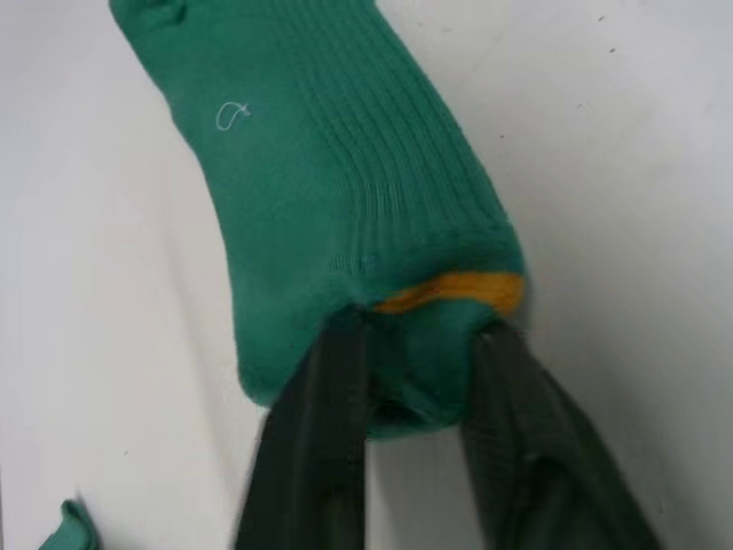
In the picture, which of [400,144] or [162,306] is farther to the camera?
[162,306]

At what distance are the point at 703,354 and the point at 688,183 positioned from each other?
0.111ft

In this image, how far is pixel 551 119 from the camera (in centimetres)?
10.3

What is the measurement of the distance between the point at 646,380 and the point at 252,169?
0.108m

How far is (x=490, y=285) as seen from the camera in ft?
0.274

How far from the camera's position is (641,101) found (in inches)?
3.76

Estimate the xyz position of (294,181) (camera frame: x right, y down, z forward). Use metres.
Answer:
(-0.018, -0.023, 0.113)

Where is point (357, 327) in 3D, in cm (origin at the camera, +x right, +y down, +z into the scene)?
(-0.1, 0.9, 7.4)

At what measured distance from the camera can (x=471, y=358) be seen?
7.4cm

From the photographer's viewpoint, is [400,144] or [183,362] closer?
[400,144]

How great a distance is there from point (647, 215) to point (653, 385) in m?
0.034

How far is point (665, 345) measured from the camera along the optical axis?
8.8 cm

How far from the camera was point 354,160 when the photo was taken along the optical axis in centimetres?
10.0

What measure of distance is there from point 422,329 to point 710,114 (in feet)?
0.238

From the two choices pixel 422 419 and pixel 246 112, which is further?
pixel 246 112

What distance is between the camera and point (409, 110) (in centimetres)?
10.1

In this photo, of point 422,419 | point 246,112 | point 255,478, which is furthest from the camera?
point 246,112

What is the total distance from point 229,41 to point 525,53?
9.2cm

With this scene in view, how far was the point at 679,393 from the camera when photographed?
3.38 inches

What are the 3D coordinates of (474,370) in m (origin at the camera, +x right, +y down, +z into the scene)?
(0.018, 0.016, 0.074)

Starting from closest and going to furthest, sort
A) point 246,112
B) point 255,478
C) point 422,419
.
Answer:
point 255,478, point 422,419, point 246,112

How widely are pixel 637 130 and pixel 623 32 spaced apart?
2.3 cm

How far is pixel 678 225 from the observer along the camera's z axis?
8.9 centimetres
